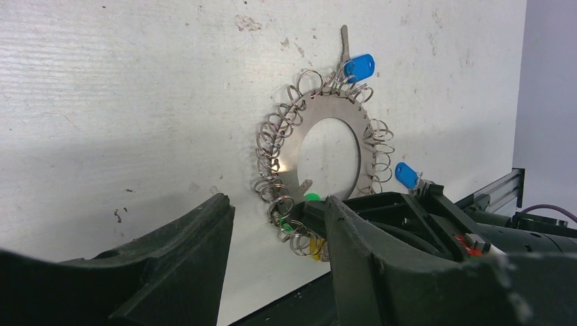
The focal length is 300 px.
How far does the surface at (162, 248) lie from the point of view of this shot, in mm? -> I'd estimate 79 millimeters.
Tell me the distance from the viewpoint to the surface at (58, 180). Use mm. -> Roughly 154 millimeters.
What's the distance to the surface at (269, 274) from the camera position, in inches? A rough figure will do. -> 10 inches.
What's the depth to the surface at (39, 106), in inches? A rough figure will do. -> It's roughly 6 inches from the lens.
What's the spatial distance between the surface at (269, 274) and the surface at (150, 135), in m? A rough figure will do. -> 0.15 meters
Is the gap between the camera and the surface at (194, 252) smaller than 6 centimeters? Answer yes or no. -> No
